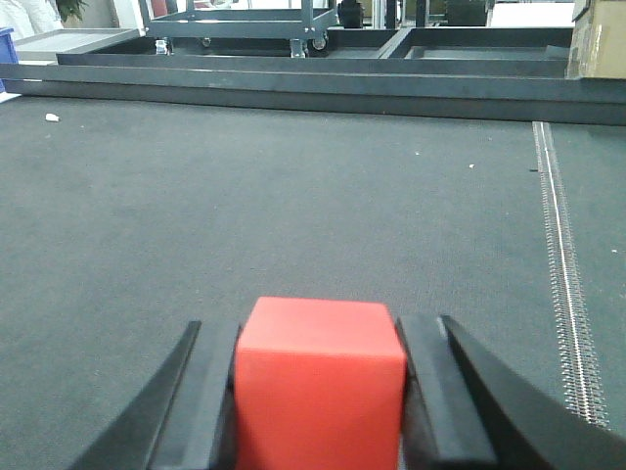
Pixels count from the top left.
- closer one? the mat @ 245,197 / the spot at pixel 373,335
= spot at pixel 373,335
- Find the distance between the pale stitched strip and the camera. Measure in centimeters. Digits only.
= 57.1
